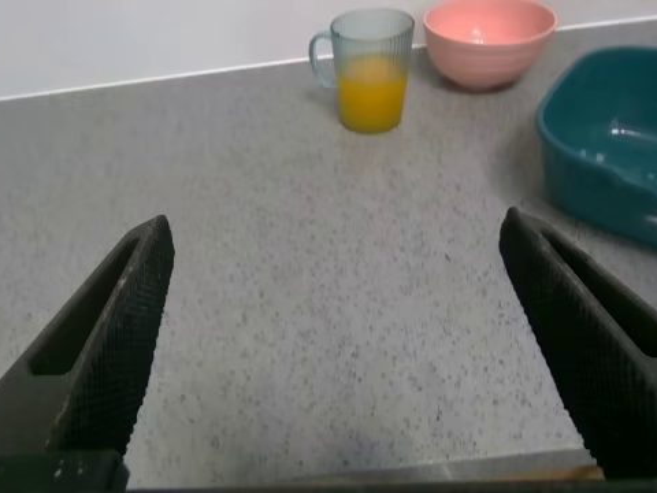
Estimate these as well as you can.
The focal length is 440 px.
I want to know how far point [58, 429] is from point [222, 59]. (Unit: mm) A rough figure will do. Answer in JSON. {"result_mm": 657}
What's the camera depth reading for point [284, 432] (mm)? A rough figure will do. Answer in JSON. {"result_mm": 281}
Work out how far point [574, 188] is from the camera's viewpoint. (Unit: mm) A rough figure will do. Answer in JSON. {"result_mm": 355}
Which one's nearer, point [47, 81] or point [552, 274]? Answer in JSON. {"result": "point [552, 274]"}
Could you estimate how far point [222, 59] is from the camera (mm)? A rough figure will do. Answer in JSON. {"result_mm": 636}
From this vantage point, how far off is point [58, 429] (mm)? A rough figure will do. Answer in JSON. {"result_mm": 63}
